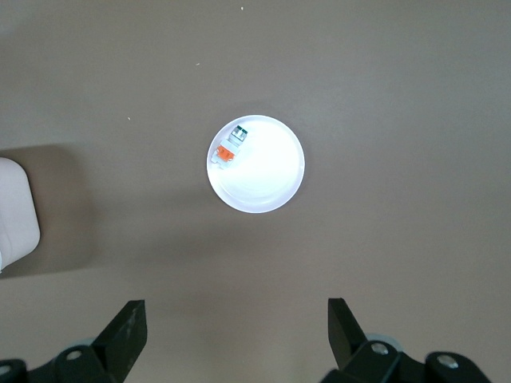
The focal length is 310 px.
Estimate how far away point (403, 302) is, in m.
0.634
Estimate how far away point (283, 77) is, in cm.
57.4
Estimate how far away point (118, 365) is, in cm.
12.0
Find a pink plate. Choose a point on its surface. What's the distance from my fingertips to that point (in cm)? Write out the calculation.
Where the fingertips would meet: at (237, 305), depth ≈ 16.4 cm
Pink plate: at (267, 171), depth ≈ 59.4 cm
Forward = object depth − fingertip depth = 59.4 − 16.4 = 43.0 cm
Right of the fingertips ≈ 2.9 cm
Down from the fingertips ≈ -10.1 cm
Straight-line distance = √(forward² + right² + down²) = √(43.0² + 2.9² + (-10.1)²) = 44.3 cm
